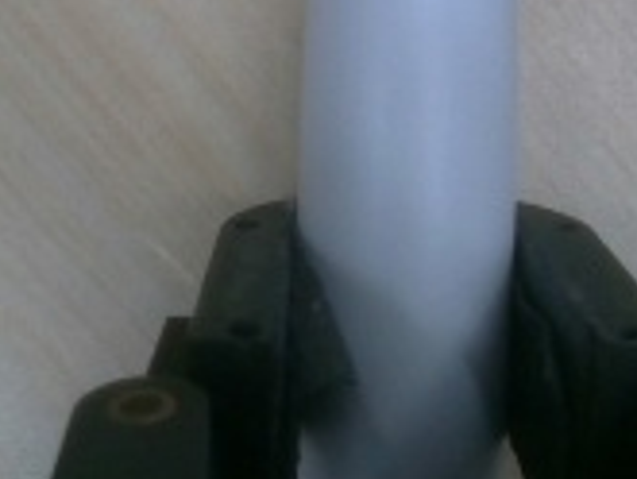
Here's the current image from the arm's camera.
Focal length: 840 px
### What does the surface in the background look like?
It is a light beige surface with a faint wood-like grain.

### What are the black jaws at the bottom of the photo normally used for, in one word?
Gripping

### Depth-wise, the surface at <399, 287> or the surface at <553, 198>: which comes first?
surface at <399, 287>

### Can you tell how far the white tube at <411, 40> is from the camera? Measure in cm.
8.4

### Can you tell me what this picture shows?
A smooth, pale, cylindrical object sits between the black fingers of a gripper, above a light surface with a faint wood-like grain.

